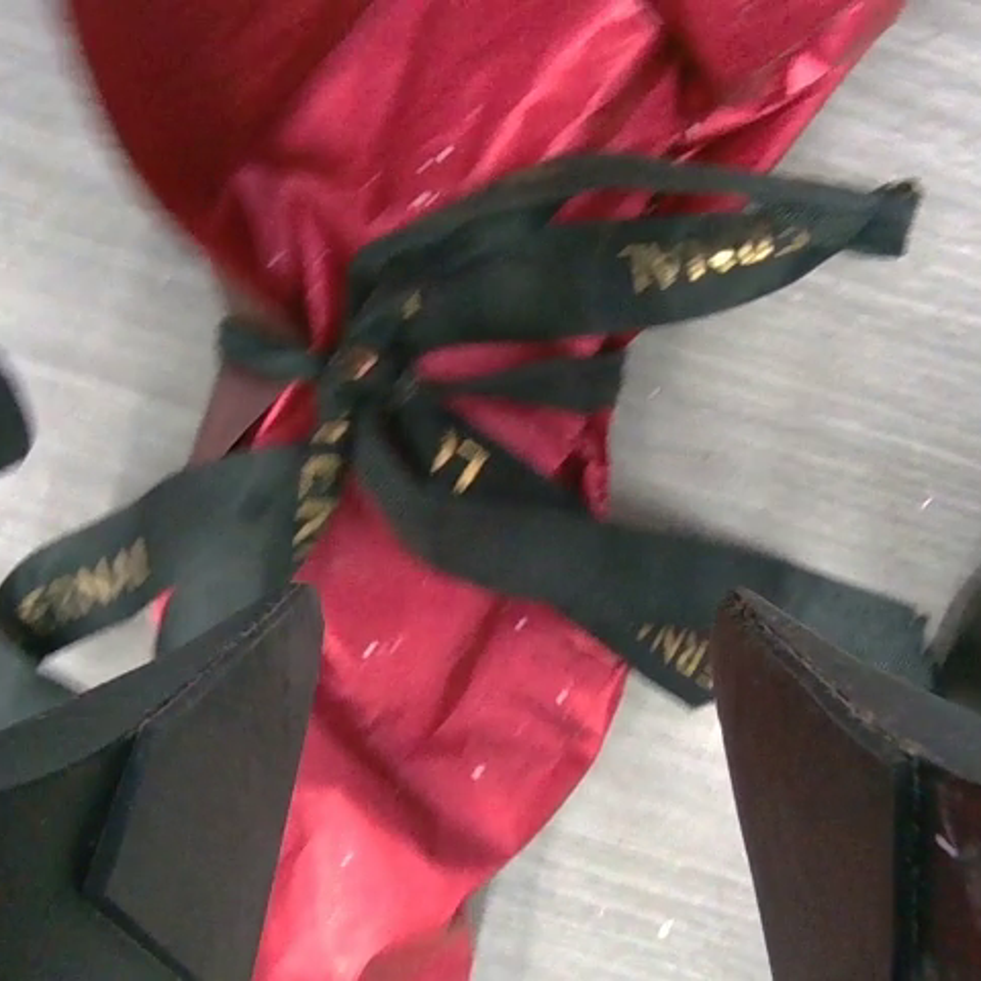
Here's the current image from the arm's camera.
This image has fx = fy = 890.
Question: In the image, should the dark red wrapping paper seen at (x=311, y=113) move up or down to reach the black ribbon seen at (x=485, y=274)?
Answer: down

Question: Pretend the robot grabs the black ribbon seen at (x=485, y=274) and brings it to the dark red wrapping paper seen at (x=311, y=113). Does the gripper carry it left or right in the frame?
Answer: left

